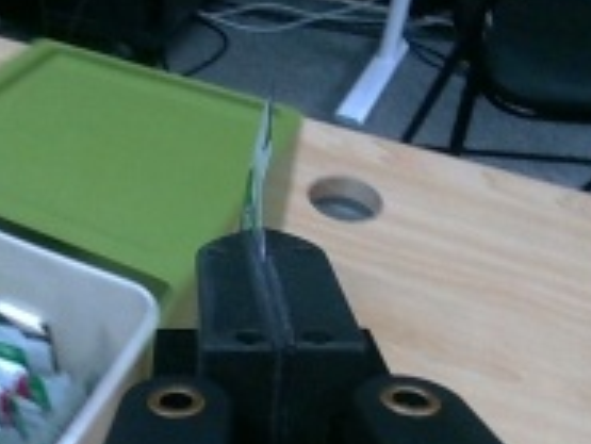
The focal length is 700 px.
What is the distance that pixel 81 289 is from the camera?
0.232 metres

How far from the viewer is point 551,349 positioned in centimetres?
39.6

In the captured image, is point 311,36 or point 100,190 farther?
point 311,36

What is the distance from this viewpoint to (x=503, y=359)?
38.5 centimetres

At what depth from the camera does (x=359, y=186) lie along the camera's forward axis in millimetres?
496

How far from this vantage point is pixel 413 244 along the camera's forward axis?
447 mm

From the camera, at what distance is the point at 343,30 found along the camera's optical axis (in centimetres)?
216.3

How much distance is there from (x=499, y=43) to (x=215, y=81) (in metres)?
0.902

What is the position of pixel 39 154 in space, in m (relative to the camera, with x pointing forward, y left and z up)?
(0.259, 0.099, 0.026)

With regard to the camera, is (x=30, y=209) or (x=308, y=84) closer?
(x=30, y=209)

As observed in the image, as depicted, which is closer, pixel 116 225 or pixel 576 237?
pixel 116 225

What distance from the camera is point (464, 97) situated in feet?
3.527

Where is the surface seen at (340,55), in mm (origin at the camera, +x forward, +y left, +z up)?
(2027, -117, 465)

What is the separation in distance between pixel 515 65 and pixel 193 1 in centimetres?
107.5

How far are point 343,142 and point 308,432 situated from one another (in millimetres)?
455

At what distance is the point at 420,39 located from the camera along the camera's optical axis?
6.918ft

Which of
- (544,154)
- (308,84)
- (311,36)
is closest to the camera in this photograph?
(544,154)

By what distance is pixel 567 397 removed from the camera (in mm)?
371

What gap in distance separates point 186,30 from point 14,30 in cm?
53.2

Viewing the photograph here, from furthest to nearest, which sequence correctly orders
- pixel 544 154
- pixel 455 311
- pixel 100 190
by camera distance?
pixel 544 154 → pixel 455 311 → pixel 100 190

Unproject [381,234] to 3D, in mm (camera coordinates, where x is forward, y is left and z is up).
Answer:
(450, -52, -9)

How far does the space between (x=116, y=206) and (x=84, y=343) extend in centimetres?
5.2

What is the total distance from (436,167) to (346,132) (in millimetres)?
71
